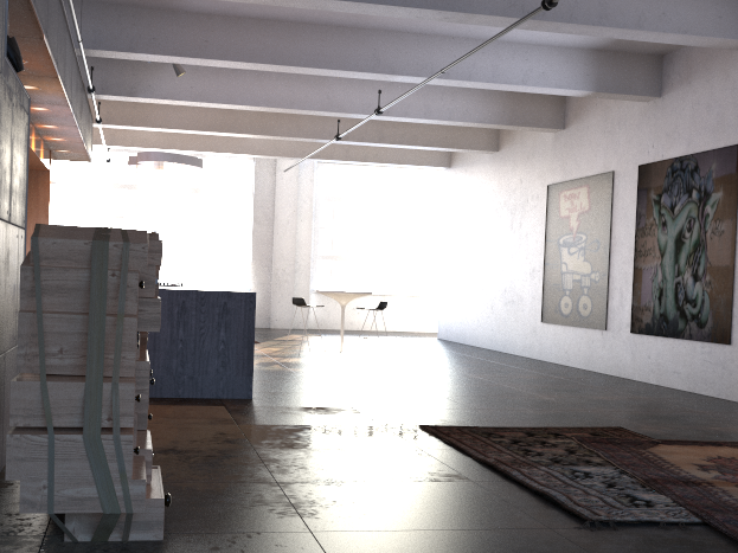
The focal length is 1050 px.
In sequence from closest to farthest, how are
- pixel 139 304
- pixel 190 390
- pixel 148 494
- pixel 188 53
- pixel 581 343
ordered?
pixel 148 494 → pixel 139 304 → pixel 190 390 → pixel 188 53 → pixel 581 343

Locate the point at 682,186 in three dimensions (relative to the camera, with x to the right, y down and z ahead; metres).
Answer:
(3.62, -1.04, 12.17)

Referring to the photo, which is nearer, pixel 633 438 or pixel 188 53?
pixel 633 438

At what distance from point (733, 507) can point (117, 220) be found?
18956mm

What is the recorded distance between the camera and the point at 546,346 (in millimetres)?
15925

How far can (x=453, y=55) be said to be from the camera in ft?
40.1

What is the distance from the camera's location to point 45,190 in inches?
563

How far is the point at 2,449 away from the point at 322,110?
9868 millimetres

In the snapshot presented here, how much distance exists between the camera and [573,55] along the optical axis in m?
12.6

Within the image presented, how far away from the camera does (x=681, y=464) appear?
649 centimetres

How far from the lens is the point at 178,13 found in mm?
11540

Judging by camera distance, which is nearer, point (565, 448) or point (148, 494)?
point (148, 494)

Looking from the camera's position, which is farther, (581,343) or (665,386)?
(581,343)

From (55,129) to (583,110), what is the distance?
7278 millimetres

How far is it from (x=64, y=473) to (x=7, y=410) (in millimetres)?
2057

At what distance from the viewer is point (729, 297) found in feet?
36.5

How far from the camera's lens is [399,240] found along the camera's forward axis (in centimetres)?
2415

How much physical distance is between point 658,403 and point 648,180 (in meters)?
3.60

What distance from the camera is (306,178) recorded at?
921 inches

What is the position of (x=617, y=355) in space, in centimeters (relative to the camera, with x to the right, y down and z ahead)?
(323, 103, 1358)

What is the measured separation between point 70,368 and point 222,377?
514 cm

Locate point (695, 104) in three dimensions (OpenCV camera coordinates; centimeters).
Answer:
(371, -194, 1199)

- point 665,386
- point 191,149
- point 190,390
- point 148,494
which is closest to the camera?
point 148,494
